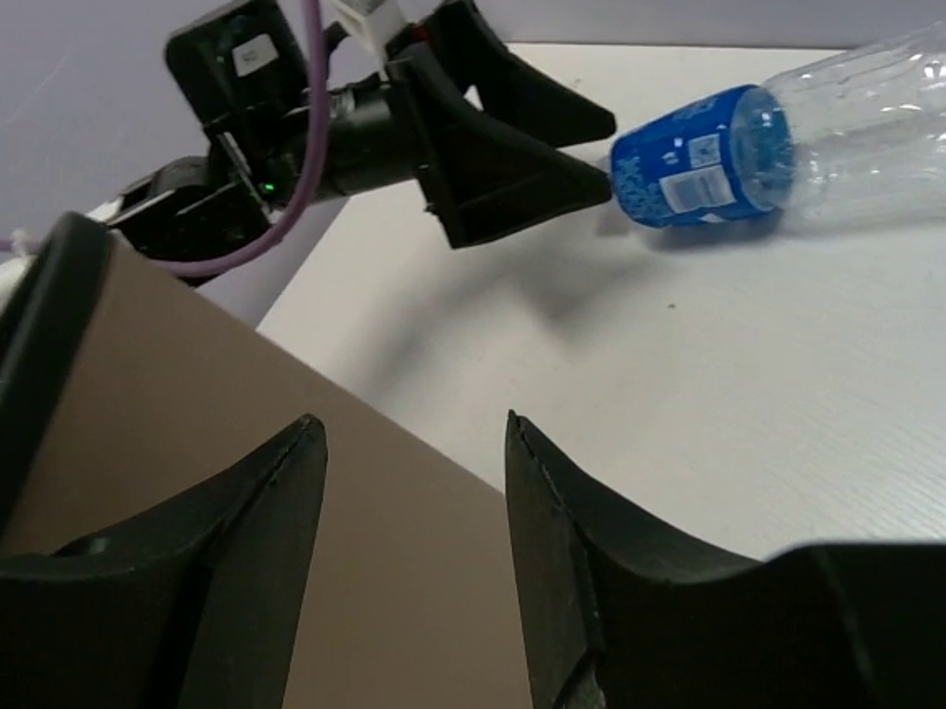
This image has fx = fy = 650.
Please estimate how far the bottle seen at (857, 138) lies ahead of the gripper tips along its pointing axis. Answer in a sentence.
Moving straight along its axis, the tool tip reaches the level of the bottle seen at (857, 138) after 20.6 centimeters.
For alignment with the bottle seen at (857, 138), what lateral step should the arm take? Answer in a sentence.
Taken left-right from the claw, the bottle seen at (857, 138) is located 21.1 centimeters right.
